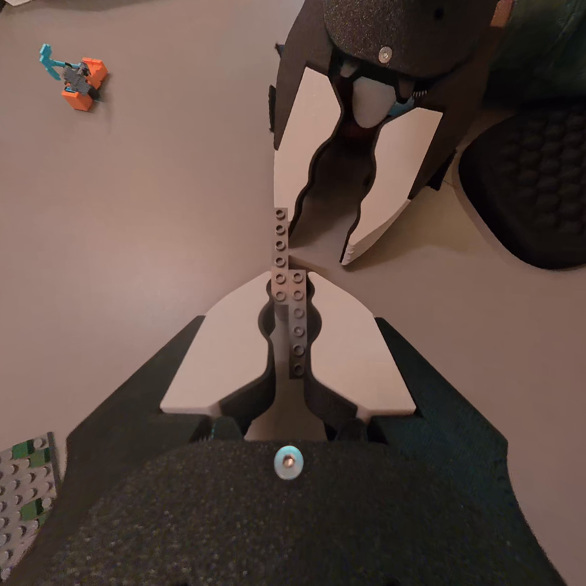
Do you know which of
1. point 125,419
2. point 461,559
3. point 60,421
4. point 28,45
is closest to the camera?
point 461,559

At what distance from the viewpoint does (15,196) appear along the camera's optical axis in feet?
0.602

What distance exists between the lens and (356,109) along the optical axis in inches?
5.97

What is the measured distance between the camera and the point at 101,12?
0.743ft

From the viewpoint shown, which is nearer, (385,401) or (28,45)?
(385,401)

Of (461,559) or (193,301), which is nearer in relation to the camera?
(461,559)

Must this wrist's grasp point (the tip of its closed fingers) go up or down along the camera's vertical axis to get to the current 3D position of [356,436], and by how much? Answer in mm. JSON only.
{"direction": "down", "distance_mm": 43}

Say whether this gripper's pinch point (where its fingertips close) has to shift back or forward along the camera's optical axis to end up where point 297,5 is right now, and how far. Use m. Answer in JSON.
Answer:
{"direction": "forward", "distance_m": 0.095}

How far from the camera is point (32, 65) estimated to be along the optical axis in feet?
0.691

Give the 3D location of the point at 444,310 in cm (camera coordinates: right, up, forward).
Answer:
(10.9, -1.2, 17.6)

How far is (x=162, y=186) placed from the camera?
0.190 meters

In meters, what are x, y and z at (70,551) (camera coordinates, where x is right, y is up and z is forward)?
(-0.034, -0.040, 0.038)

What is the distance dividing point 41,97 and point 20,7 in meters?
0.109

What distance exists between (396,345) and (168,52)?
0.307m

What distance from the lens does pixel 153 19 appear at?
228mm

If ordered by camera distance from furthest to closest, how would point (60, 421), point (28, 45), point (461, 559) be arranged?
1. point (28, 45)
2. point (60, 421)
3. point (461, 559)

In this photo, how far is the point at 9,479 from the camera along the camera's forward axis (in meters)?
0.140

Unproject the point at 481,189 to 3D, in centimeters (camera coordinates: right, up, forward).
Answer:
(14.4, 7.9, 18.7)

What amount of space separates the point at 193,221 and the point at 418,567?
0.199 m

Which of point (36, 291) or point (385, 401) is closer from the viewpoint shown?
point (385, 401)

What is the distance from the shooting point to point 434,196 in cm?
19.7

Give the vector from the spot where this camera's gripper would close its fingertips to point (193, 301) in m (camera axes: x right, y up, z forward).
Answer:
(-0.068, -0.015, 0.028)

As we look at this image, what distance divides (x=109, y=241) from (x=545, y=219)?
0.313m

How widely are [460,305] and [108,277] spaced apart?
25.1cm

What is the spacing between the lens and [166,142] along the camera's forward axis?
199 mm

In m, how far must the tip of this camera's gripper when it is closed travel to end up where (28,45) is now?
0.318

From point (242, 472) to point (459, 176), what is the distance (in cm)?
24.9
